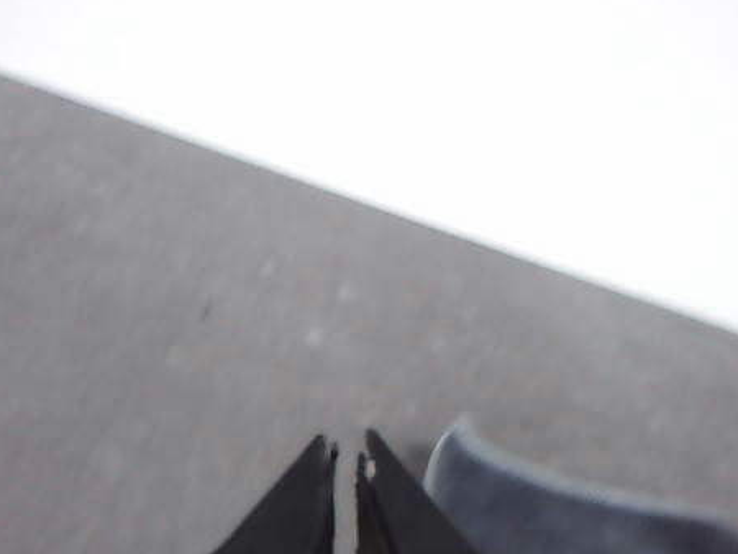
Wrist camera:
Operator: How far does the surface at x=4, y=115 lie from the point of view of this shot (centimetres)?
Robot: 64.2 centimeters
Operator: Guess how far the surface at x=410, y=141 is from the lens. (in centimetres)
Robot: 73.9 centimeters
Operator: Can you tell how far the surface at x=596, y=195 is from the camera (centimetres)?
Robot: 76.1 centimeters
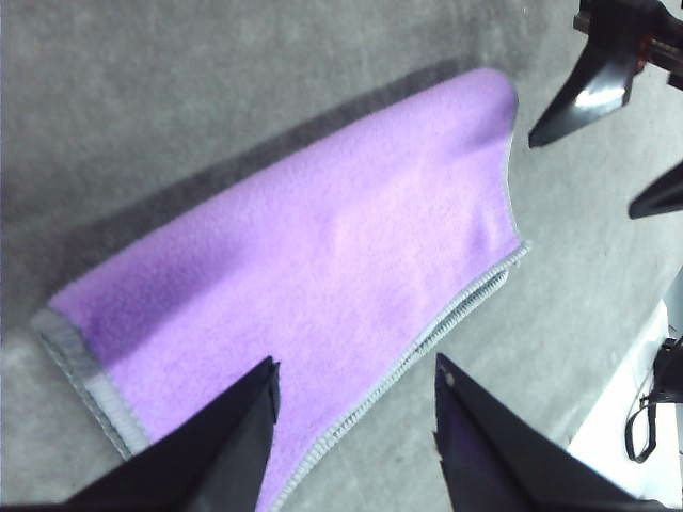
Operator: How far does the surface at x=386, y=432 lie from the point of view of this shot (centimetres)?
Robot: 25.1 centimeters
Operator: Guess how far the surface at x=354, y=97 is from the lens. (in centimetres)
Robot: 21.7 centimeters
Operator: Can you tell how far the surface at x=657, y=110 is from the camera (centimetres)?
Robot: 49.7 centimeters
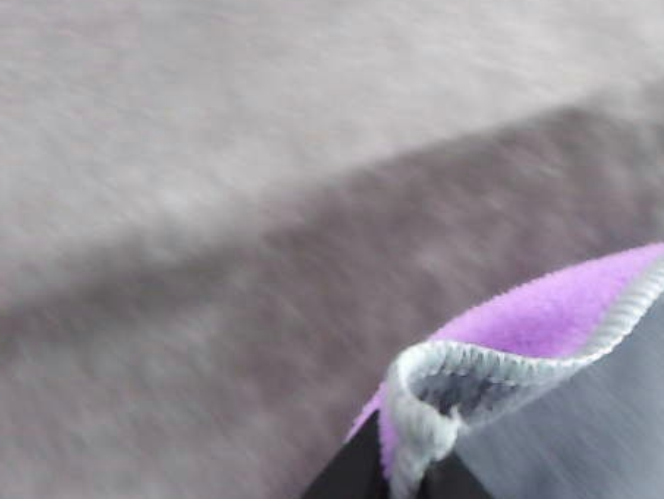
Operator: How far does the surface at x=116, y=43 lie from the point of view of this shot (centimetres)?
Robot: 17.7 centimeters
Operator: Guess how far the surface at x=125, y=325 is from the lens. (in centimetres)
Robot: 16.5 centimeters
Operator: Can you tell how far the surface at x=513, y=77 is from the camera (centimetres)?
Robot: 24.0 centimeters
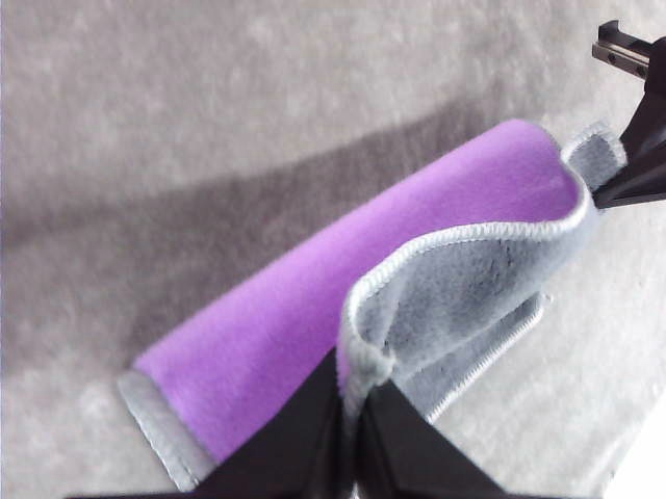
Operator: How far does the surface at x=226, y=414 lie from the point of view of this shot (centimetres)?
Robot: 15.6 centimeters
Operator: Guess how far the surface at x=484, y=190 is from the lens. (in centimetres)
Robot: 21.9 centimeters
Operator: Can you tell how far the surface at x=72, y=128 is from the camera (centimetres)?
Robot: 14.6 centimeters
